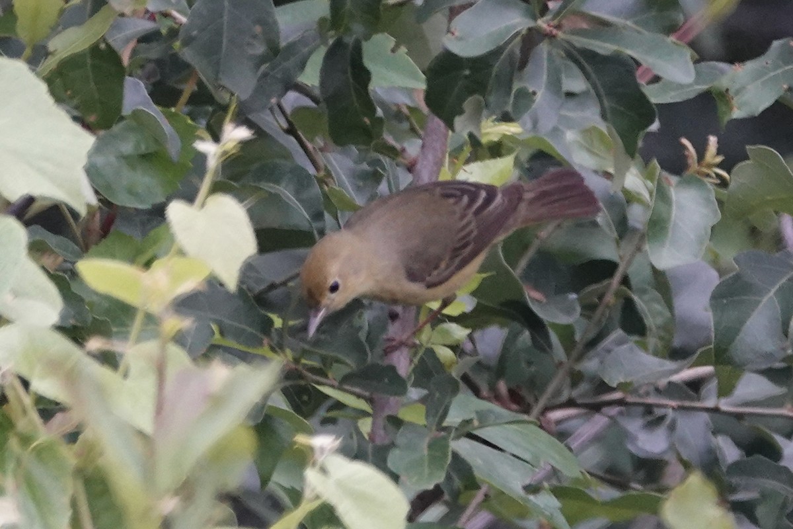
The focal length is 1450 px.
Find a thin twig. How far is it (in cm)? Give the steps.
Location: (589, 326)
Opposite edges: (535, 418), (643, 233)
Apparent span = √((643 - 535)² + (418 - 233)²) = 214 px
Real span ≈ 8.3 cm
Distance = focal length · real span / apparent span = 1450 · 8.3 / 214 = 56.2 cm
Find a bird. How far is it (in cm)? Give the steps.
Location: (431, 239)
Opposite edges: (302, 286), (585, 184)
Apparent span = √((585 - 302)² + (286 - 184)²) = 301 px
Real span ≈ 14.9 cm
Distance = focal length · real span / apparent span = 1450 · 14.9 / 301 = 71.8 cm
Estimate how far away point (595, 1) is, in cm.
47.9
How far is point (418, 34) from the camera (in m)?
0.584
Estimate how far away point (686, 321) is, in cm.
58.2
